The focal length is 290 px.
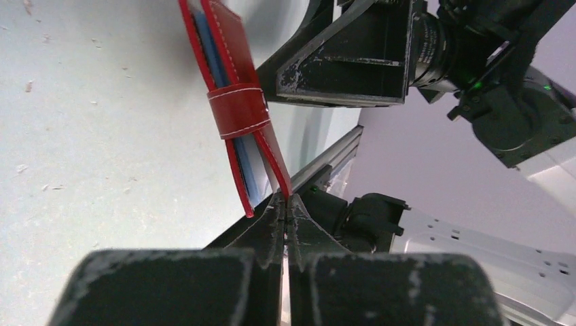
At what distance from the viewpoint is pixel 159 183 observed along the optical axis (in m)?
0.187

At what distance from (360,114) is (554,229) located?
0.451 meters

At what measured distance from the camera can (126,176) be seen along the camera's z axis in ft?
0.533

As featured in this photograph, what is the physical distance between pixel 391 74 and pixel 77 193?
18.2cm

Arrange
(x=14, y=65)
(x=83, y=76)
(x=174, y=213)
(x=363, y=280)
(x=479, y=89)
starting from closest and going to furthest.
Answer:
(x=363, y=280), (x=14, y=65), (x=83, y=76), (x=174, y=213), (x=479, y=89)

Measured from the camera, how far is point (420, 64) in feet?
0.710

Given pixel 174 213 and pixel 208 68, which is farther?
pixel 174 213

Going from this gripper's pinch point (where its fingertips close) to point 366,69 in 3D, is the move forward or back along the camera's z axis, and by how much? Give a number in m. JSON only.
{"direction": "forward", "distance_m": 0.026}

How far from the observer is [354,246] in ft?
1.261

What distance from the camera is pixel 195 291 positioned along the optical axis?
0.102ft

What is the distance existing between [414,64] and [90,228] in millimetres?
216

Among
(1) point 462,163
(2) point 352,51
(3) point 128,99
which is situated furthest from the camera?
(1) point 462,163

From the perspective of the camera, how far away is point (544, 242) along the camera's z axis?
0.590 m

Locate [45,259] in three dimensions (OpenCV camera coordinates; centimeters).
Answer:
(-11.7, 4.6, 13.8)

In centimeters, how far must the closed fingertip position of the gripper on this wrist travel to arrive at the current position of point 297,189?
26.6

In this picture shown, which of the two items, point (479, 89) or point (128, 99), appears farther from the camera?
point (479, 89)

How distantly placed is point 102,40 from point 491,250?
0.408 meters

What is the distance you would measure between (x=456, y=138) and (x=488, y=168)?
0.288ft

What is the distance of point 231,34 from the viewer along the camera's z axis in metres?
0.132

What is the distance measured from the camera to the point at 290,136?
34.7 cm

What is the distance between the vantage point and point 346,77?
17.1cm

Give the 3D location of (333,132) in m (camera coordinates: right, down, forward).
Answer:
(0.073, -0.052, 0.499)

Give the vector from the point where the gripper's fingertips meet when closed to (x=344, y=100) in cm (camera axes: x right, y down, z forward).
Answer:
(3.4, -5.6, 2.4)

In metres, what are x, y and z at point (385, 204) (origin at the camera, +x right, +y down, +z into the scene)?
(0.132, 0.056, 0.405)

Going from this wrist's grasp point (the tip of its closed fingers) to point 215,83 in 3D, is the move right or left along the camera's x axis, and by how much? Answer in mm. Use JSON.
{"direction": "left", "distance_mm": 31}

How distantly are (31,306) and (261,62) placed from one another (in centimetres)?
21.0
